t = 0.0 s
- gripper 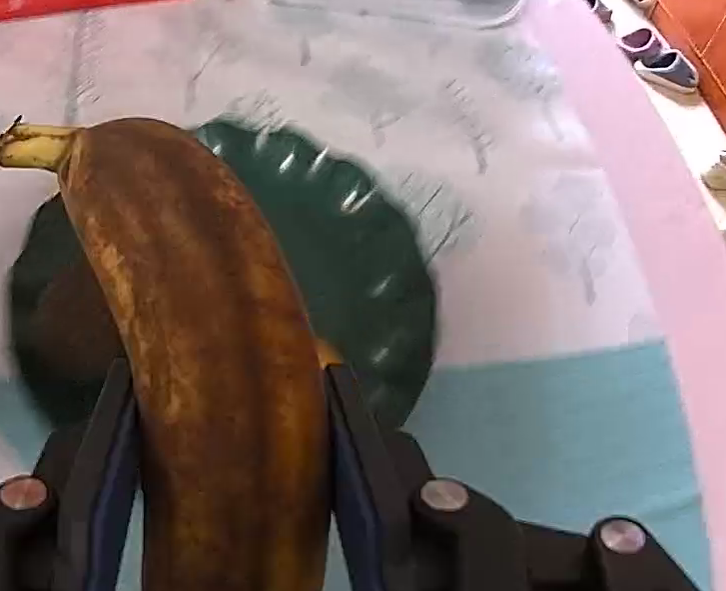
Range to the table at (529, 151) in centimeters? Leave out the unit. 45.7
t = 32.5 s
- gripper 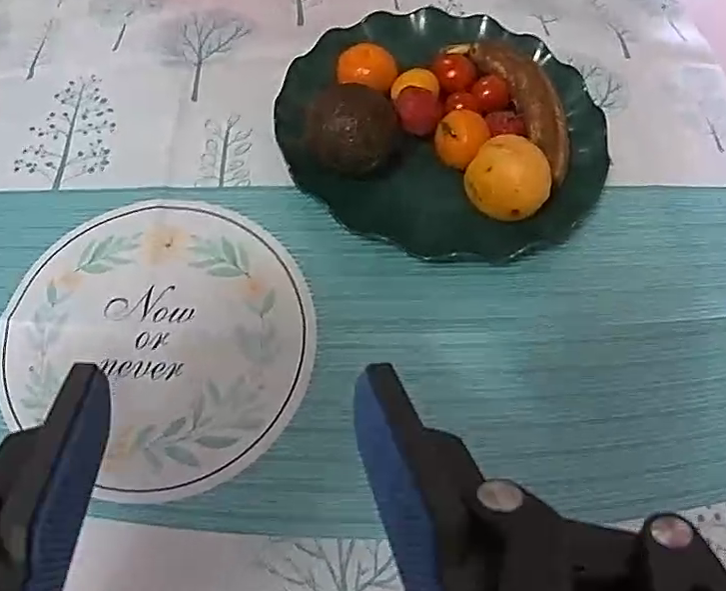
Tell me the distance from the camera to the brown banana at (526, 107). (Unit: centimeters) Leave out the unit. 41.1
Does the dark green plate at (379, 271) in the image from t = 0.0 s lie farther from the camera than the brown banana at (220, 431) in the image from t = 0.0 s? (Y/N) Y
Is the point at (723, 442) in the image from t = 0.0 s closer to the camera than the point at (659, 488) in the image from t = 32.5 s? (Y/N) N
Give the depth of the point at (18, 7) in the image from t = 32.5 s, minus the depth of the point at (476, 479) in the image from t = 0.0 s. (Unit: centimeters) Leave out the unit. 19.1
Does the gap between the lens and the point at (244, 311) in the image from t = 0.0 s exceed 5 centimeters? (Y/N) Y
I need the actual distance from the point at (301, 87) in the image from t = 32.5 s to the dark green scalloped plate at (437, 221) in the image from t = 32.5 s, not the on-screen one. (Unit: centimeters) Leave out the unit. 14.7
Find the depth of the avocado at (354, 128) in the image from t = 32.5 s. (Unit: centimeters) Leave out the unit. 36.9
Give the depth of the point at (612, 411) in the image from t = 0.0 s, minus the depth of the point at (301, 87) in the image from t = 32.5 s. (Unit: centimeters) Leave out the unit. -6.3
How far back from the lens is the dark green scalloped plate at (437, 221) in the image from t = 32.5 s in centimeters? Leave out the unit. 39.3
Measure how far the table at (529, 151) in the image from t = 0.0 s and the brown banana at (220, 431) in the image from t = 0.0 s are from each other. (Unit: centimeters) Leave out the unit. 41.6
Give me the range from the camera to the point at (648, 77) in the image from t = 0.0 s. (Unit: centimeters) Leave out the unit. 178.3
